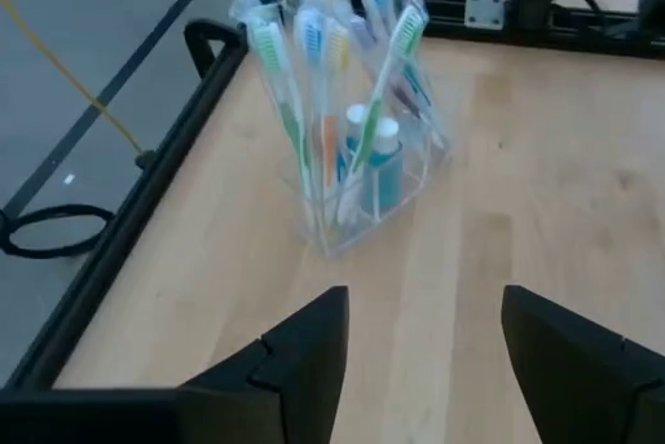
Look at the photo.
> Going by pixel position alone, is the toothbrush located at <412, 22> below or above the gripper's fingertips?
above
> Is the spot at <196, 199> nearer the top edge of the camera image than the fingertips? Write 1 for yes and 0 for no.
1
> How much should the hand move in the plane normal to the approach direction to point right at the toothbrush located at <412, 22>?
right by 0.7 centimetres, then up by 8.9 centimetres
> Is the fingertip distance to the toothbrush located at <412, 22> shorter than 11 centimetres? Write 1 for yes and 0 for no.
0
